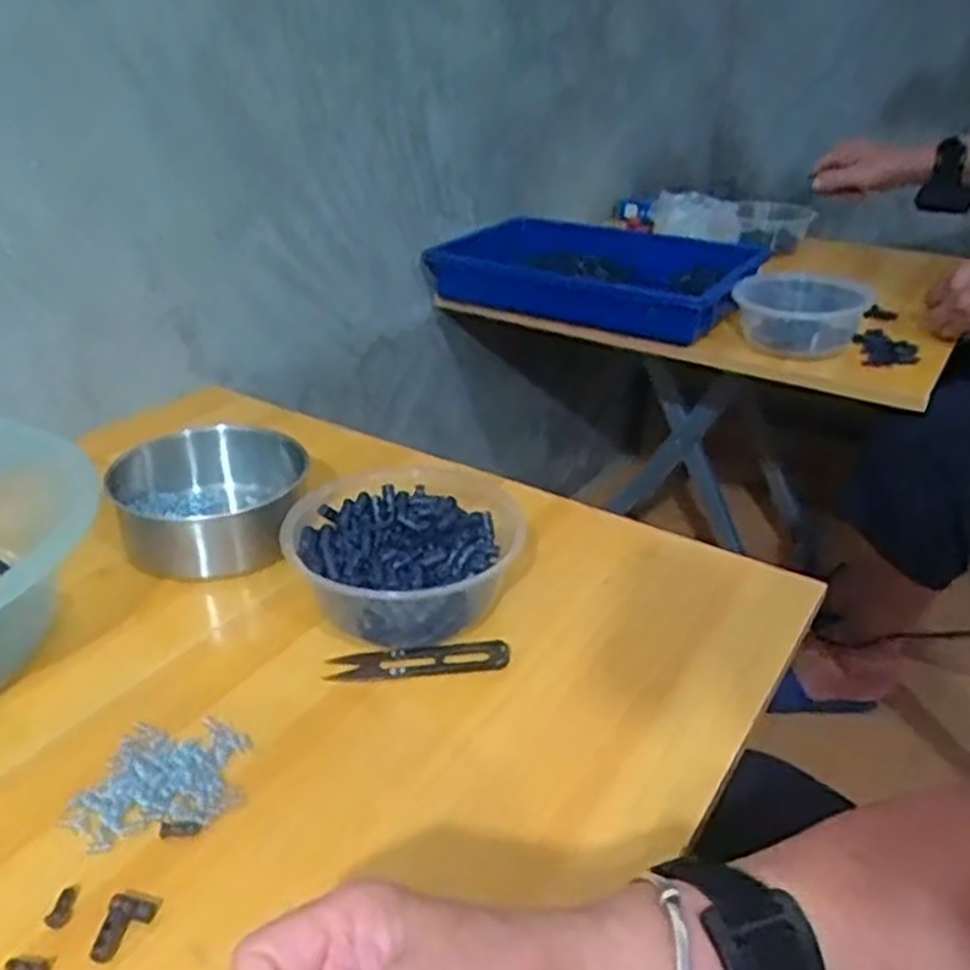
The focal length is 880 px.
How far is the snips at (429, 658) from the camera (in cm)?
49.8
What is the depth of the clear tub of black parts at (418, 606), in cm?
54.3
